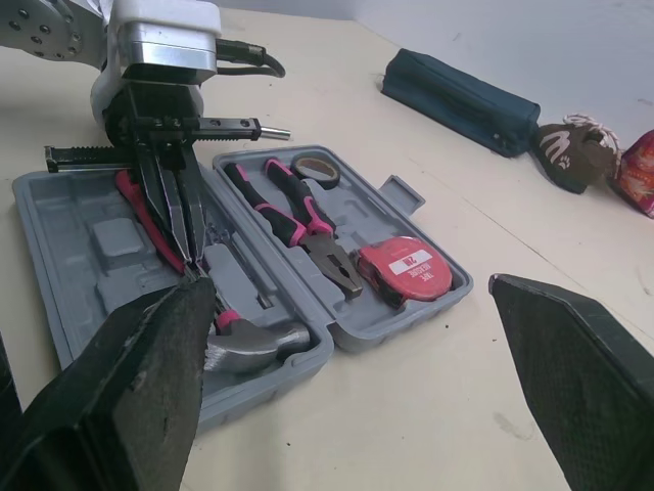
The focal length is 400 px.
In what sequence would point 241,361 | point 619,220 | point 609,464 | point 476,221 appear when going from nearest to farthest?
point 609,464
point 241,361
point 476,221
point 619,220

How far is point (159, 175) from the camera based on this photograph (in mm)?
236

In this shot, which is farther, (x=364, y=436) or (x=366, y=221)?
(x=366, y=221)

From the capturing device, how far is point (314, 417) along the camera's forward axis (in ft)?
0.671

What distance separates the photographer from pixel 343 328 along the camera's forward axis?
0.744 ft

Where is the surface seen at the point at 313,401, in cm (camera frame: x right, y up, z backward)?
(-0.7, -8.1, -21.1)

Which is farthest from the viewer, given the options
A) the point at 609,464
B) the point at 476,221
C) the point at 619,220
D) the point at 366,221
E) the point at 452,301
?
the point at 619,220

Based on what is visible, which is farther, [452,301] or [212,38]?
[452,301]

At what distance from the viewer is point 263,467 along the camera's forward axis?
18.1 cm

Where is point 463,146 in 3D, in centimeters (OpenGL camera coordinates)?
(18.7, 13.6, -55.5)

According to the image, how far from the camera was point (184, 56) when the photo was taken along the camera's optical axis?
190 mm

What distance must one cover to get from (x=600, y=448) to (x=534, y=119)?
0.621 metres

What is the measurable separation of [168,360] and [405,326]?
0.636 feet

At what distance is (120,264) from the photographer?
0.228m

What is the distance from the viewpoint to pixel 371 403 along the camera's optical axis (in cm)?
21.9

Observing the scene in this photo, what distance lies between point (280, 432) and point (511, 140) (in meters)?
0.517

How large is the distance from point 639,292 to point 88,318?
457 mm

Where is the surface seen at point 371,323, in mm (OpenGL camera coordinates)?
(27, -47, -249)

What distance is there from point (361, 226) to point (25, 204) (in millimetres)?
220

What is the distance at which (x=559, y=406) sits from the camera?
7.3 cm

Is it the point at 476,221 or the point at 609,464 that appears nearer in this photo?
the point at 609,464

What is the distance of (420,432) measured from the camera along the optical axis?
8.43 inches

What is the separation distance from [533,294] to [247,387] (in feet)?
0.469
